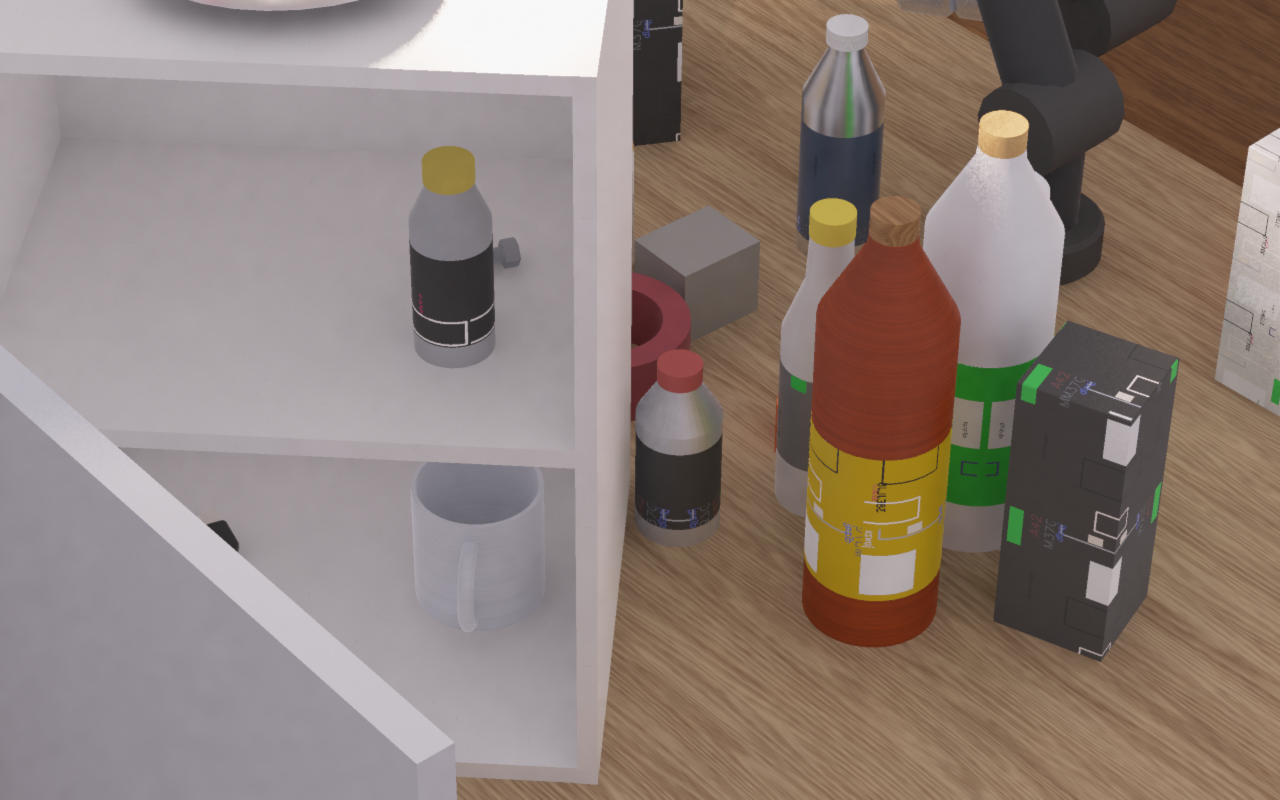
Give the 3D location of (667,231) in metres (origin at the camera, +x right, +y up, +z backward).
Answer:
(0.020, 0.121, -2.344)

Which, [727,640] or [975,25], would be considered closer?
[727,640]

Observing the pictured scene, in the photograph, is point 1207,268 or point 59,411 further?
point 1207,268

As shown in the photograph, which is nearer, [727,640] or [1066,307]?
[727,640]

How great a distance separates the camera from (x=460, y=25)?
5.623 ft

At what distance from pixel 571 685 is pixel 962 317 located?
337 millimetres

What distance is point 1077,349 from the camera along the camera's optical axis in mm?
2013

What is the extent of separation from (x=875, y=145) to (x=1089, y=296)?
194 mm

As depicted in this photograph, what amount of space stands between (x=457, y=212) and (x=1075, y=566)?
48.2cm

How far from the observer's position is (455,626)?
208.2cm

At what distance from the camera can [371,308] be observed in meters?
1.934

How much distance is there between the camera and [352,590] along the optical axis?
6.925ft

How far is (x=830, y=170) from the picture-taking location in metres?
2.367

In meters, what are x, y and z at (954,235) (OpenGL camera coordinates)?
(0.196, 0.102, -2.027)

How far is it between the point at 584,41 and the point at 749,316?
27.02 inches

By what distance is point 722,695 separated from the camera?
2.054 meters

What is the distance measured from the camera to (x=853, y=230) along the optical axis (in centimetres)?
206.9
